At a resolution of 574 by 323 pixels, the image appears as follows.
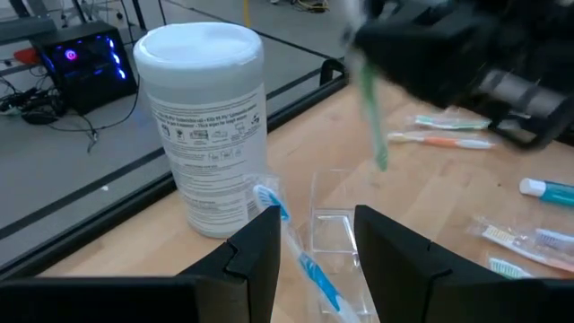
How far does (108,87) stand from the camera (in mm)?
2118

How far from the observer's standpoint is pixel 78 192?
1.520m

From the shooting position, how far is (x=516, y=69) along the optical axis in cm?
16.6

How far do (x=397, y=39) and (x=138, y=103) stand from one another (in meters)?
2.373

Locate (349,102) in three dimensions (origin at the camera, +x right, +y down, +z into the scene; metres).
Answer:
(0.120, -0.123, 0.579)

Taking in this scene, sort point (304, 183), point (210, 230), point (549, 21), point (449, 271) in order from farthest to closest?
1. point (304, 183)
2. point (210, 230)
3. point (549, 21)
4. point (449, 271)

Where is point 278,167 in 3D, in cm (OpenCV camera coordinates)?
(-1.6, 0.4, 43.6)

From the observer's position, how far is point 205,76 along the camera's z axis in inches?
8.27

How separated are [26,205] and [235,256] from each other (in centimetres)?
192.4

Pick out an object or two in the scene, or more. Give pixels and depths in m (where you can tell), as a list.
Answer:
- blue-handled toothbrush [300, 256]
- toothbrushing station [334, 235]: 0.350 m

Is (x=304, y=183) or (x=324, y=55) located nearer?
(x=304, y=183)

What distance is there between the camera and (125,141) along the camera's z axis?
6.057 ft

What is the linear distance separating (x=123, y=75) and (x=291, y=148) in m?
2.198

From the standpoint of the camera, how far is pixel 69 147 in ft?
5.887

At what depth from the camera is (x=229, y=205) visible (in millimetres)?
304

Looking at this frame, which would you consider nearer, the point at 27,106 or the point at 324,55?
the point at 27,106

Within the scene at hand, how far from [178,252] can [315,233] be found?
0.524ft

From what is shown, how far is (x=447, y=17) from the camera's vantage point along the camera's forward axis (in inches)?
6.95
